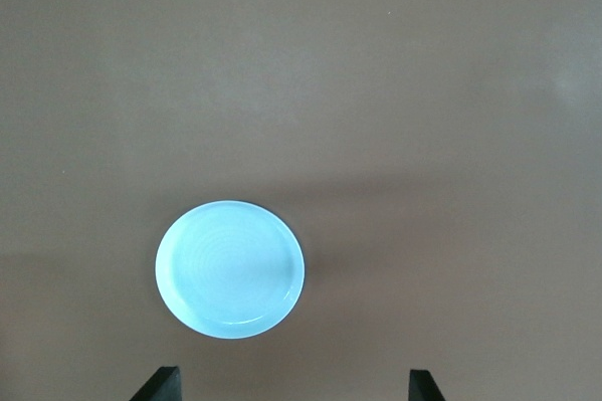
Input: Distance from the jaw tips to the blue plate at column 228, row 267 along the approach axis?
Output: 34.5 cm along the approach axis.
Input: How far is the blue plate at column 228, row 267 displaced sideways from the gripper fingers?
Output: Close to 11.0 cm to the left.
